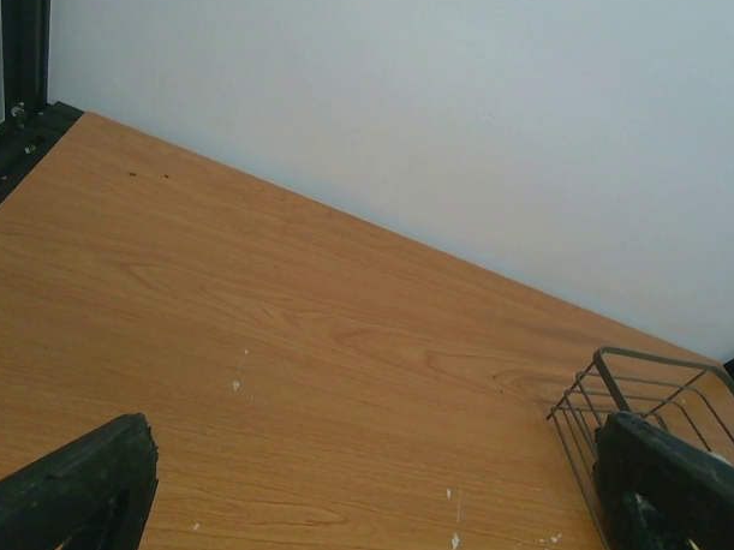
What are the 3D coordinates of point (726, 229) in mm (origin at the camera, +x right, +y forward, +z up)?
(513, 664, 64)

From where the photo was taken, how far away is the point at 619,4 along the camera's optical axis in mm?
460

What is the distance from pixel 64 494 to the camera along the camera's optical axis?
68 mm

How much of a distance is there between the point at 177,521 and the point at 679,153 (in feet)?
2.161

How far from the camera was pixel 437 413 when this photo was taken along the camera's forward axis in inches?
18.36

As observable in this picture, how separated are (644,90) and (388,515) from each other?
51.8 cm

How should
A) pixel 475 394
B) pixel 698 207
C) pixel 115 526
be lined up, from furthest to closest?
pixel 698 207, pixel 475 394, pixel 115 526

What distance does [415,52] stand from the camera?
1.602 ft

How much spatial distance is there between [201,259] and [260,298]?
68mm

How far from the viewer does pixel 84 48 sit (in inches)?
18.95

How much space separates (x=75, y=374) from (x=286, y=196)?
32.1cm

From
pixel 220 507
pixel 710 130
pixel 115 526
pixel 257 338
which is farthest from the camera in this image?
pixel 710 130

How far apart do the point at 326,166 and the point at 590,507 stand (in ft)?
1.564

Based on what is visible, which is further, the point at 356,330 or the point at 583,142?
the point at 583,142

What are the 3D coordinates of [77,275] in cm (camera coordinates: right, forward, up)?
(-23.6, 38.0, -0.1)

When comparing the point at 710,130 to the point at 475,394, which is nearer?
the point at 475,394

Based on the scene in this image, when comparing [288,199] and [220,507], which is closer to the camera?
[220,507]

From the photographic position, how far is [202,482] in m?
0.323

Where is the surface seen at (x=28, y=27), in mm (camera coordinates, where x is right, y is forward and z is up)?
(-329, 450, 241)

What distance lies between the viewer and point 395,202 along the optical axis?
61.9cm

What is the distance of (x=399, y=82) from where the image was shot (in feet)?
1.674

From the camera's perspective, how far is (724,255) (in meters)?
0.699

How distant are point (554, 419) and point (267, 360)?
0.343 metres
